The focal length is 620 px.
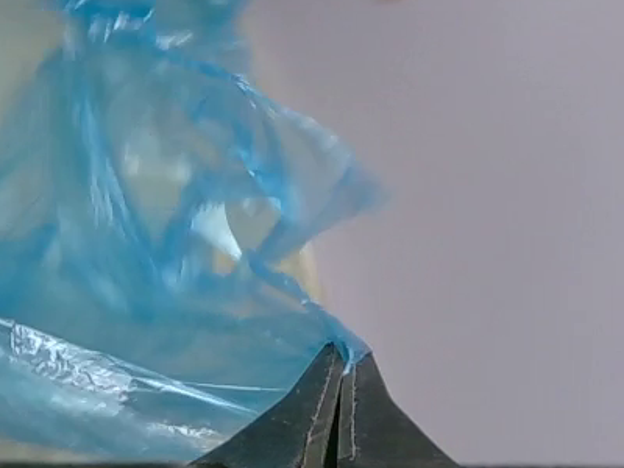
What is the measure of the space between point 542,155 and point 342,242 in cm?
28.5

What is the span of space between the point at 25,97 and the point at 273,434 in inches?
11.69

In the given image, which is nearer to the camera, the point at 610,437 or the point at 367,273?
the point at 610,437

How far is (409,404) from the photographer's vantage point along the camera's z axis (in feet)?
2.510

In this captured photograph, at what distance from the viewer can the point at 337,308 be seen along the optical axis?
83.9 centimetres

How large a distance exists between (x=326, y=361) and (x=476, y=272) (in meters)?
0.641

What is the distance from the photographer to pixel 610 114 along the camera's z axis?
0.678 metres

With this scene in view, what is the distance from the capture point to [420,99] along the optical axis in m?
0.806

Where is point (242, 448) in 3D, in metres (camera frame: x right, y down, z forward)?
(-0.010, 0.030, 0.084)

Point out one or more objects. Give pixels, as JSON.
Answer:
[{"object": "film", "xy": [92, 270]}]

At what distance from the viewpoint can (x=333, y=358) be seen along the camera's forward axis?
0.133 metres

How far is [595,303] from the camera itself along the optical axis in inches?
26.03

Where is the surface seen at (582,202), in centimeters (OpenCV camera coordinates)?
(31.1, -3.7, 68.3)

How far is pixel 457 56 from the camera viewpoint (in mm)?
785

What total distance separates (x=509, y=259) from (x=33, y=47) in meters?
0.549

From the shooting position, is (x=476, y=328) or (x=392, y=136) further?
(x=392, y=136)

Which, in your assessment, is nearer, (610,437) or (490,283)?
(610,437)

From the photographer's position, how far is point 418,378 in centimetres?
76.3
